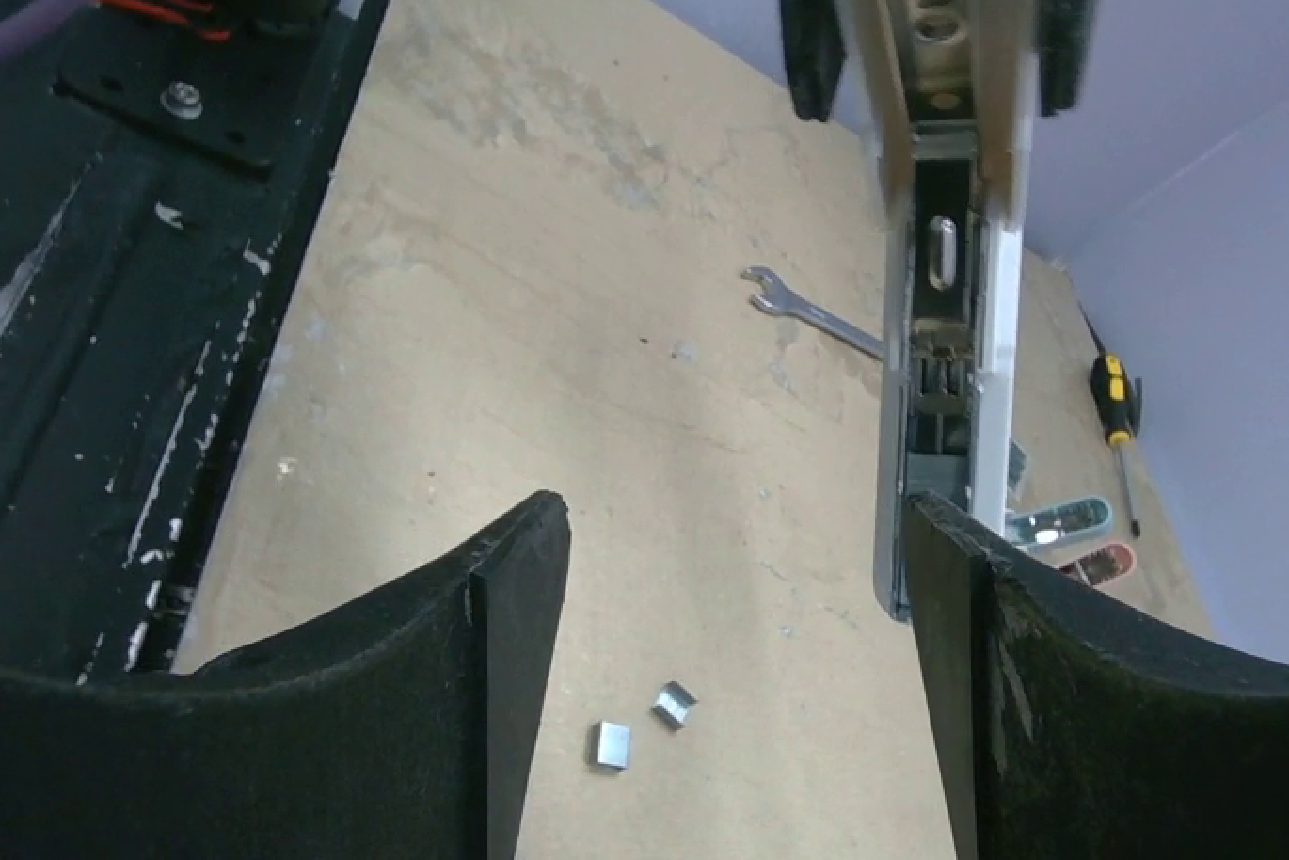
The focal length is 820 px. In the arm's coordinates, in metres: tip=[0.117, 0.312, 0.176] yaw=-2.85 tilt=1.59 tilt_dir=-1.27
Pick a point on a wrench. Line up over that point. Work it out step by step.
Wrench: at (776, 300)
Spot straight below the gripper: (416, 750)
Offset right in the image ≈ 0.145 m
Offset up in the image ≈ 0.297 m
Image right, in the arm's axes = (cos(yaw), sin(yaw)) = (cos(-2.85), sin(-2.85)) = (-0.958, -0.287)
Image up, in the arm's axes = (-sin(yaw), cos(yaw)) = (0.287, -0.958)
Move = offset right × image right + offset up × image up = 0.145 × (-0.958, -0.287) + 0.297 × (0.287, -0.958) = (-0.054, -0.326) m
Target = tip + move = (0.117, 0.312) + (-0.054, -0.326) = (0.063, -0.014) m
Distance to move = √((-0.054)² + (-0.326)²) = 0.330 m
Lined up before the move (within 0.02 m)? 0.330 ≥ 0.02, so no
